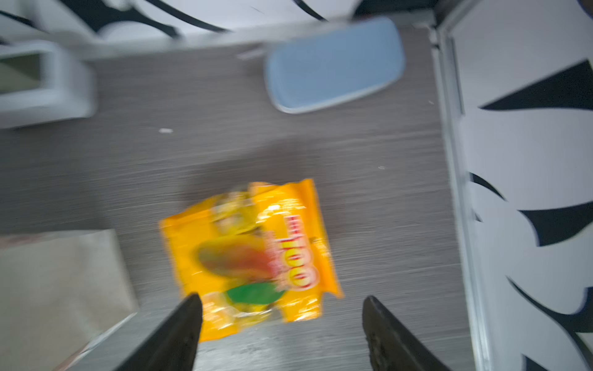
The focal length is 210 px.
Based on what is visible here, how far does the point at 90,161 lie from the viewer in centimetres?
28.8

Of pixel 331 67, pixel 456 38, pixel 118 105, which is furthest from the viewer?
pixel 456 38

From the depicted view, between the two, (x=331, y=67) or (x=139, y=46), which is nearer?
(x=331, y=67)

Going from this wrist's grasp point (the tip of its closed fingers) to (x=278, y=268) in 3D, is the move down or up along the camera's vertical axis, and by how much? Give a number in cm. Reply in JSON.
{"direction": "down", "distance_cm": 2.9}

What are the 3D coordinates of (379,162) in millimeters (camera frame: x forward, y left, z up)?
(295, -134, 32)

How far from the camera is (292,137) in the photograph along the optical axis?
0.294 m

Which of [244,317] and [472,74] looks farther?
[472,74]

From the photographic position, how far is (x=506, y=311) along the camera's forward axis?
0.297 metres

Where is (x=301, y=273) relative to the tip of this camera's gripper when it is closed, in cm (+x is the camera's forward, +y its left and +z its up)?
(12.2, -1.9, -3.4)

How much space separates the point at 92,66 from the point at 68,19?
53 millimetres

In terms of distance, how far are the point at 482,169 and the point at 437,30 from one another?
215 mm

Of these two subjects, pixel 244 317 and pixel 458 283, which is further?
pixel 458 283

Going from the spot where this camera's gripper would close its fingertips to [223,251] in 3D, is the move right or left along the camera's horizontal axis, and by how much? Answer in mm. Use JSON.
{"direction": "left", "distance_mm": 63}

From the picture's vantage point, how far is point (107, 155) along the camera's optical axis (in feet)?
0.949

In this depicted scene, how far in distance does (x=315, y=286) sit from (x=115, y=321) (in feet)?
0.802

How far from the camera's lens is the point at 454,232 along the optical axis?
0.291 m

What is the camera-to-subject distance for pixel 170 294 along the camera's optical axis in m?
0.279

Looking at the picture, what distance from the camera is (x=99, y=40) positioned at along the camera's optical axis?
0.309 meters

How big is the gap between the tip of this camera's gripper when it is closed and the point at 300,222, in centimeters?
13.1

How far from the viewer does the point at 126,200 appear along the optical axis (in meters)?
0.286

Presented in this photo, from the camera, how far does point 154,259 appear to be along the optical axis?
0.282m

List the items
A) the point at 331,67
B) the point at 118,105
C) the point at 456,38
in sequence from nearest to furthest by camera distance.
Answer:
the point at 331,67
the point at 118,105
the point at 456,38

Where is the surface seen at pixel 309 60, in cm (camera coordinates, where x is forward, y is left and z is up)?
(26.3, -3.2, 15.0)

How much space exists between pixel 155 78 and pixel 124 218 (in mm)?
189

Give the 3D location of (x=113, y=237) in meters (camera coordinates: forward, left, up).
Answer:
(0.283, 0.232, -0.065)

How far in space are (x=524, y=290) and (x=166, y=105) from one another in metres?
0.537

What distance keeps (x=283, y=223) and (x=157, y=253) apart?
0.187 m
